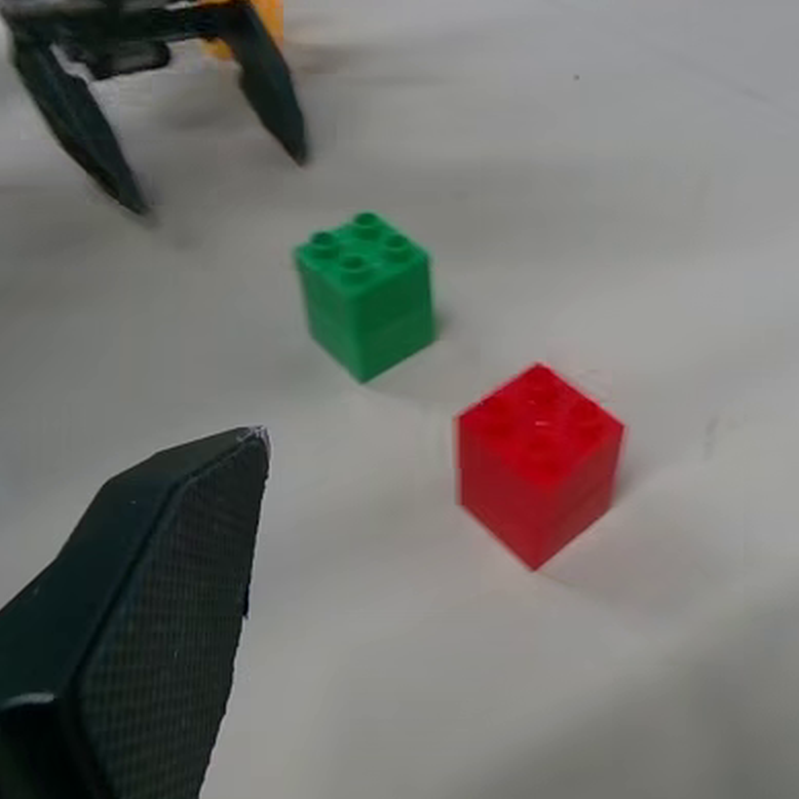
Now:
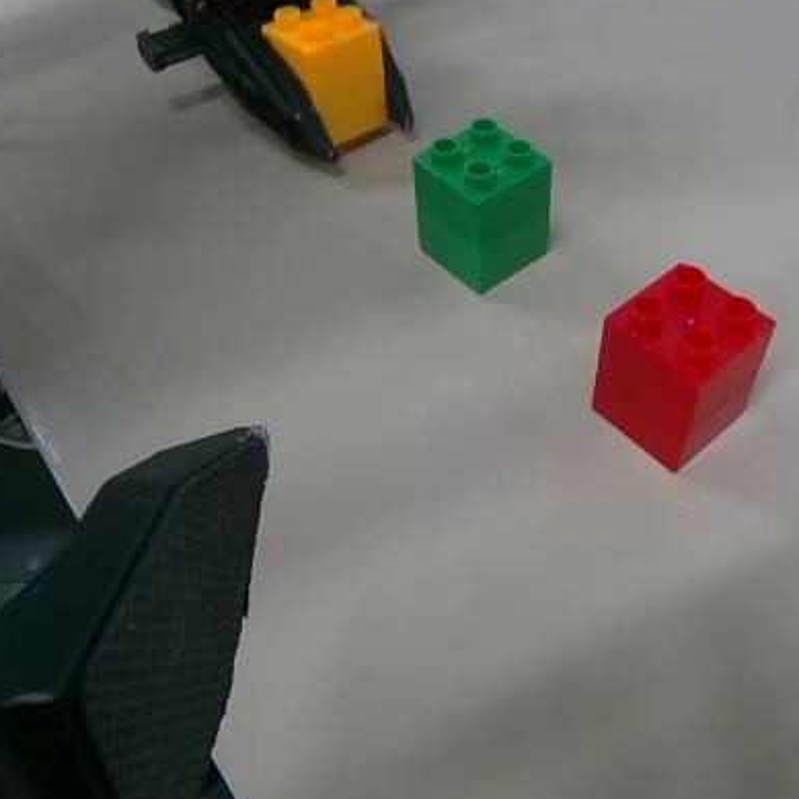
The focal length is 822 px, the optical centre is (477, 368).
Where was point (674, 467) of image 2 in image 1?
[535, 566]
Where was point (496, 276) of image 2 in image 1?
[378, 365]
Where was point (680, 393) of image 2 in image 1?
[529, 496]
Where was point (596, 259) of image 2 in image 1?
[482, 348]
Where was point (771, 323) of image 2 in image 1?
[619, 426]
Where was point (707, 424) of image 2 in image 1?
[564, 524]
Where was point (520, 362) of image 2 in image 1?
[394, 454]
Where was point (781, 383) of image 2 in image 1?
[651, 478]
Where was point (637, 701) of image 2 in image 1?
out of view
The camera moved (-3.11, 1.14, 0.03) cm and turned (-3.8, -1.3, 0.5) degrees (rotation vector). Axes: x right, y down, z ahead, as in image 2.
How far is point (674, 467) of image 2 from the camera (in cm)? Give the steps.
Same point in image 1: (535, 566)
Lens distortion: small
Corrected for the turn = (535, 566) rotated by (3.8, 1.3, -0.5) degrees = (554, 509)
Parallax in x = 554 - 674 = -120 px
Pixels from centre = 554 - 477 = 77 px
Depth = (focal length · move right - pixels from centre · move ahead) / parallax = (822 · (-3.11) - 77 · 0.03) / (-120) = (-2556.42 - 2.31) / (-120) = -2558.73 / (-120) = 21.3 cm
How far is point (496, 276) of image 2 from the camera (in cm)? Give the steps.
Same point in image 1: (378, 365)
Lens distortion: small
Corrected for the turn = (378, 365) rotated by (3.8, 1.3, -0.5) degrees = (396, 311)
Parallax in x = 396 - 496 = -100 px
Pixels from centre = 396 - 477 = -81 px
Depth = (focal length · move right - pixels from centre · move ahead) / parallax = (822 · (-3.11) - (-81) · 0.03) / (-100) = (-2556.42 - (-2.43)) / (-100) = -2553.99 / (-100) = 25.5 cm
